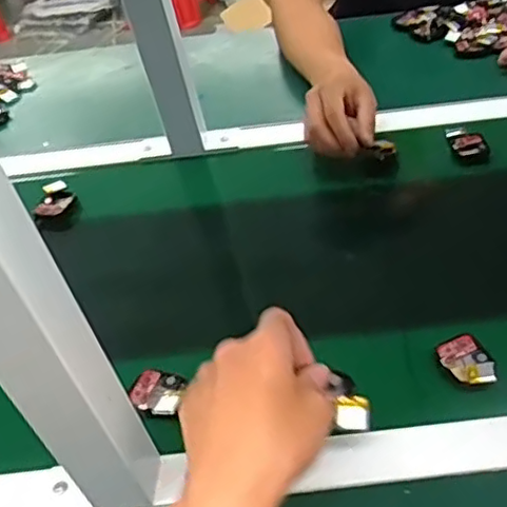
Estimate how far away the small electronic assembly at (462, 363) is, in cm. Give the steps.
Edge pixels: (448, 339), (487, 385)
Physical size ~ 4.7 cm
Size in the image = sqrt((487 - 448)**2 + (385 - 339)**2) = 60 px
Focal length ~ 660 px
Depth = focal length * physical size / size in the image = 660 * 4.7 / 60 = 51.7 cm
